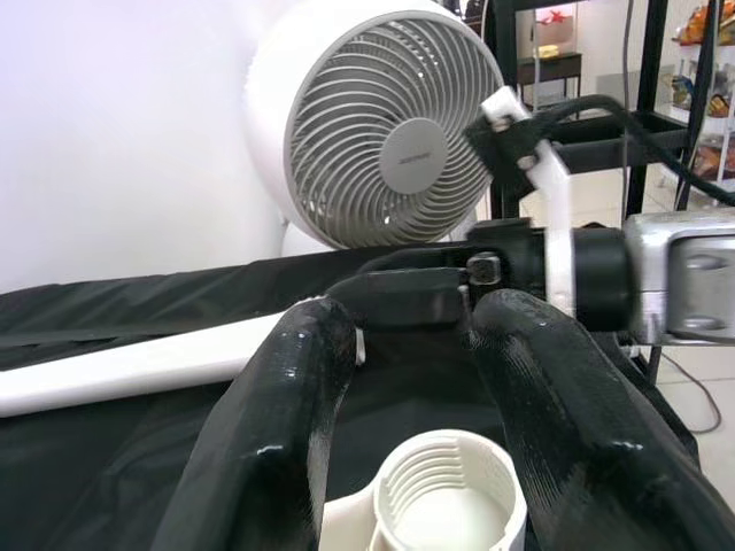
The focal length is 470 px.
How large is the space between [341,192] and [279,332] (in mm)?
373

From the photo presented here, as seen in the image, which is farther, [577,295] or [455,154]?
[455,154]

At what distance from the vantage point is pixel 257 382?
0.066 meters

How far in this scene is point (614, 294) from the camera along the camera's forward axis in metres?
0.197

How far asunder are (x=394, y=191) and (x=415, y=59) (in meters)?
0.118

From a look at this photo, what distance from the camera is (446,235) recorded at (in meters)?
0.530

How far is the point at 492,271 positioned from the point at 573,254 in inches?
1.42

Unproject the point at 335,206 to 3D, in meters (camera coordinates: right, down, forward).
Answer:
(-0.037, -0.065, 0.446)

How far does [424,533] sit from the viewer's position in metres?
0.192

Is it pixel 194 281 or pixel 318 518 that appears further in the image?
pixel 194 281

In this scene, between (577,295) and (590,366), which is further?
(577,295)

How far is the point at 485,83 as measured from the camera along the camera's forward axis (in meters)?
0.429

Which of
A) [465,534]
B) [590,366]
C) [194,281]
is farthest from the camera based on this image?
[194,281]

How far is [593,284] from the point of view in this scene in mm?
196

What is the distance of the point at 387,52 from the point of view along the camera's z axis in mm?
398

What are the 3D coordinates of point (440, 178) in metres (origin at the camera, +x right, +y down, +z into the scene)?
(0.066, -0.096, 0.466)

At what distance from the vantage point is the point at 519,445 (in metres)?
0.079

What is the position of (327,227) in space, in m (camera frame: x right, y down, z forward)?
(-0.045, -0.045, 0.454)

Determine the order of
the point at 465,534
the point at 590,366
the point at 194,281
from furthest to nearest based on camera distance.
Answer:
the point at 194,281 → the point at 465,534 → the point at 590,366

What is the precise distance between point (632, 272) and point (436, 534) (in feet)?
0.446

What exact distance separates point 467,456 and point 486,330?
0.129 m

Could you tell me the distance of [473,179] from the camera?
490 mm

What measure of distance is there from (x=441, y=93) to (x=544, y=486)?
412 millimetres
